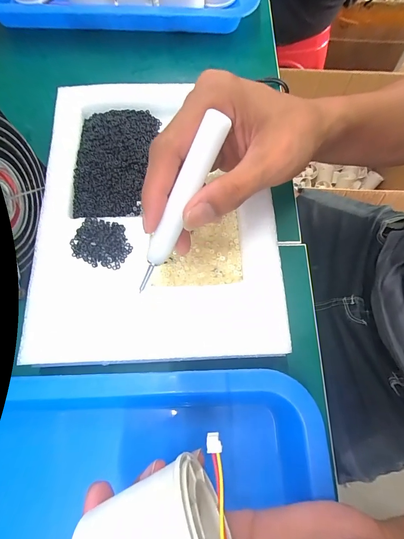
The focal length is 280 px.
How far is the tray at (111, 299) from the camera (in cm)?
23.0
